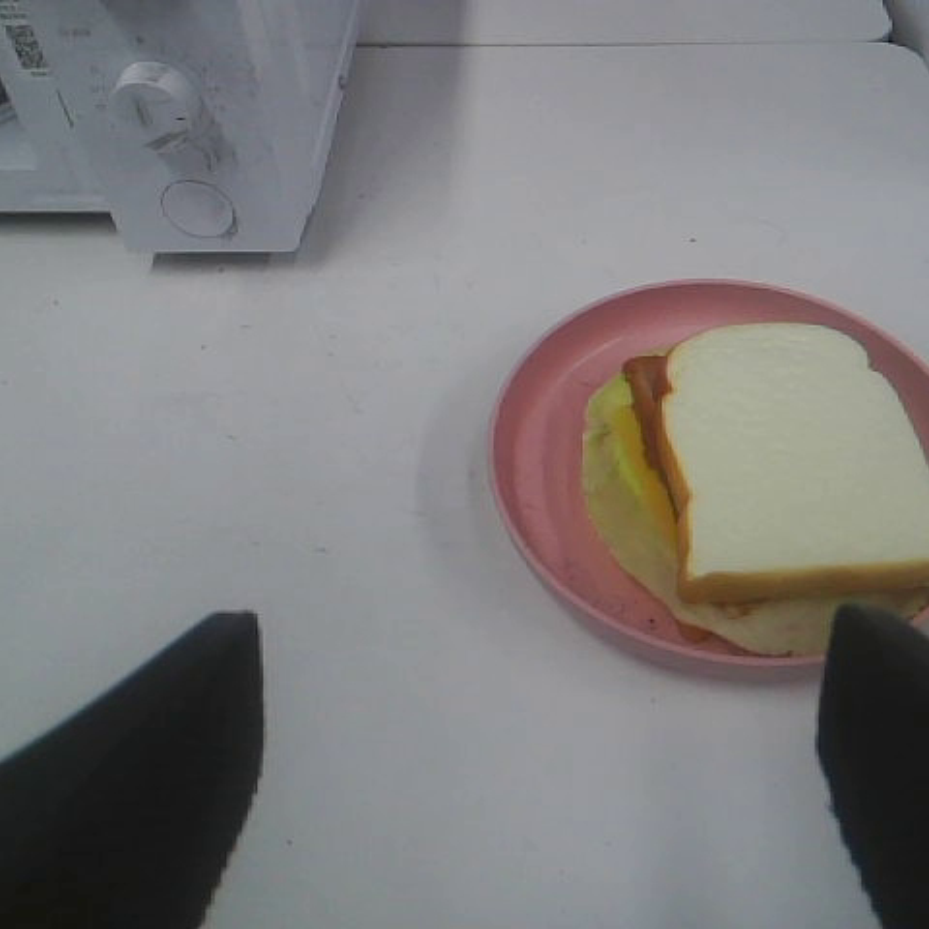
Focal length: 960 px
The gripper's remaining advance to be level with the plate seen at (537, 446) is 12.2 inches.
